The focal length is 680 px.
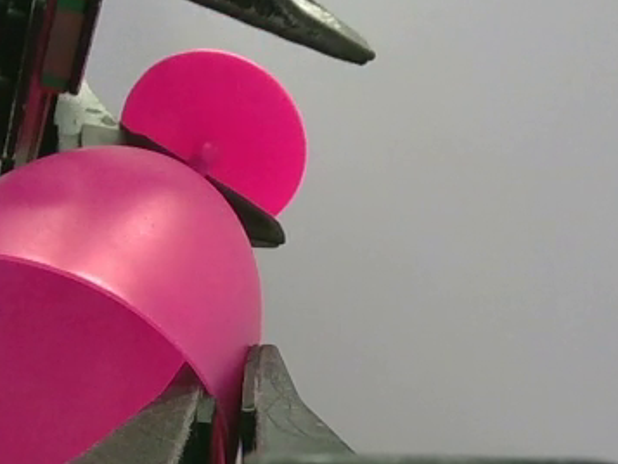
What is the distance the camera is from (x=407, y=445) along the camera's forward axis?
620mm

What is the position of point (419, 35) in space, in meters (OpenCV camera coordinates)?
(0.109, -0.195, 0.699)

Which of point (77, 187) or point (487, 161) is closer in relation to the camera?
point (77, 187)

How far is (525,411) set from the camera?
61.9 centimetres

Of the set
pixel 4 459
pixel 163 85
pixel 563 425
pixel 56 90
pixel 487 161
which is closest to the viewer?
pixel 4 459

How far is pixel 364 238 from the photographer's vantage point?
66.2 cm

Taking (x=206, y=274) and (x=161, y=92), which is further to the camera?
(x=161, y=92)

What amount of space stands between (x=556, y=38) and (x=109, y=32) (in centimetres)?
45.4

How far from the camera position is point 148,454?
0.282 feet

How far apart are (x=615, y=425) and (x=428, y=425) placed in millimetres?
164

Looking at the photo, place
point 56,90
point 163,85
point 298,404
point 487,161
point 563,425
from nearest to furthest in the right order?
point 298,404 < point 56,90 < point 163,85 < point 563,425 < point 487,161

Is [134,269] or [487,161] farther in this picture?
[487,161]

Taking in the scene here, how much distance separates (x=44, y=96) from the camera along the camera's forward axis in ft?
0.661

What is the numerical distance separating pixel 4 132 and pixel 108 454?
158 mm

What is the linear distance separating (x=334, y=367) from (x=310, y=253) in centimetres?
11.2

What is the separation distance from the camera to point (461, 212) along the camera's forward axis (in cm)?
66.1

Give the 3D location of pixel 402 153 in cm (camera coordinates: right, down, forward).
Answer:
(9.0, -7.6, 67.6)

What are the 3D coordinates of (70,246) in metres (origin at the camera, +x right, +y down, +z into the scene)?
(-0.042, 0.003, 0.117)

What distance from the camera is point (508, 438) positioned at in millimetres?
616

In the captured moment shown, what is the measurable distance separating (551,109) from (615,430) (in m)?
0.302

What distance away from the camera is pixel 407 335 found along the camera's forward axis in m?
0.641

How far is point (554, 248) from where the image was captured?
25.49 inches
